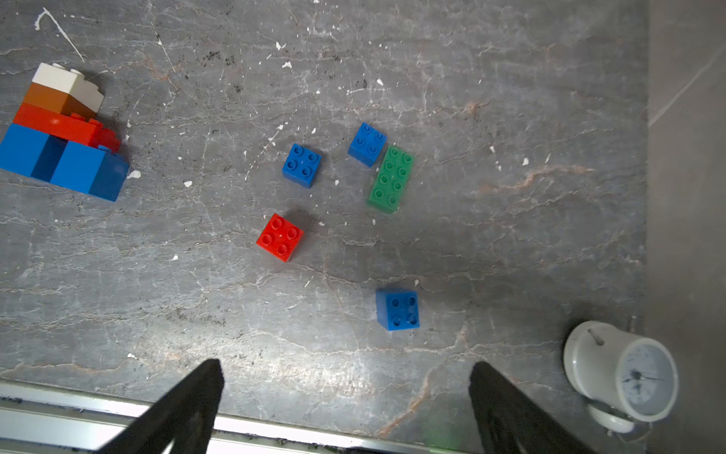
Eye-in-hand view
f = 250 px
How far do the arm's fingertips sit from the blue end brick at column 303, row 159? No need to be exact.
About 21 centimeters.
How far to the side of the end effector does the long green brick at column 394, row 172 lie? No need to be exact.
From here, 5 centimeters to the right.
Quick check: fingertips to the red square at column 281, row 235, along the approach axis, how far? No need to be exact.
Approx. 15 centimeters.
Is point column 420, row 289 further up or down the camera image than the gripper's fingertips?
In the camera image, point column 420, row 289 appears further up.
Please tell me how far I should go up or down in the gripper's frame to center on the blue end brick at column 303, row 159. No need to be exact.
Shift 3 centimeters up.
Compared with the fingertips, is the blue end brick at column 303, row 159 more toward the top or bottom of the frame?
The blue end brick at column 303, row 159 is closer to the top edge than the fingertips.
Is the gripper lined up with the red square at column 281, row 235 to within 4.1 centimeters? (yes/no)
no
